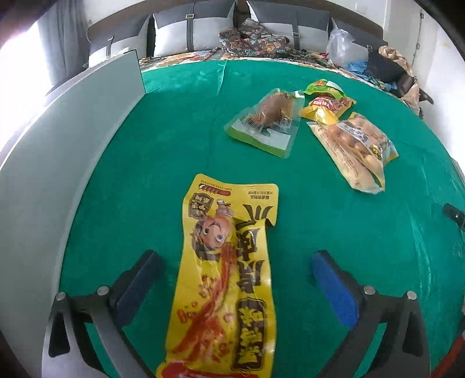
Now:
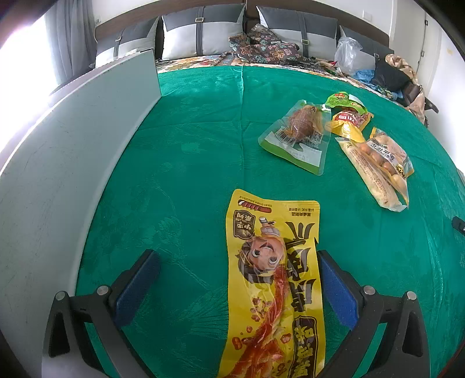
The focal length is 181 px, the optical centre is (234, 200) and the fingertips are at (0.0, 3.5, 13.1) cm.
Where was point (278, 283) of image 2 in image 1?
[224, 261]
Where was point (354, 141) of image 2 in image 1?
[325, 124]
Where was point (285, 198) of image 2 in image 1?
[246, 181]
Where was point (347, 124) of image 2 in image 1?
[322, 108]
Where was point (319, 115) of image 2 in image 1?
[291, 102]
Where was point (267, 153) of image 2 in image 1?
[233, 140]
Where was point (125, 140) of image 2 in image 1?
[110, 134]
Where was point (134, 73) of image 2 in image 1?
[119, 72]
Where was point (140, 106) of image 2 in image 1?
[124, 103]
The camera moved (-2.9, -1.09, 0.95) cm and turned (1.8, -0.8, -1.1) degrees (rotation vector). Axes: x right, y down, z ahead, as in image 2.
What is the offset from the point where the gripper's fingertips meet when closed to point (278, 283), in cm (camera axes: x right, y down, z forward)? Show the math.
Match in image 1: (224, 261)
Lens distortion: too large to triangulate
Estimated depth ≈ 9.2 cm
Right of the camera ≈ 2.5 cm
Down from the camera ≈ 4.7 cm
From the fingertips = (right, down, depth) - fingertips = (2.5, 4.7, 9.2) - (0.0, 3.5, 13.1) = (2.5, 1.2, -3.9) cm
Would closing now pinch that exact spot? maybe
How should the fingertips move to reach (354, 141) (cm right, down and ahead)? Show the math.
Match in image 1: (325, 124)
Lens distortion: too large to triangulate
Estimated depth ≈ 18.1 cm
Right of the camera ≈ 15.1 cm
Down from the camera ≈ -7.4 cm
From the fingertips = (right, down, depth) - fingertips = (15.1, -7.4, 18.1) - (0.0, 3.5, 13.1) = (15.1, -10.9, 5.0) cm
Would closing now pinch that exact spot? no
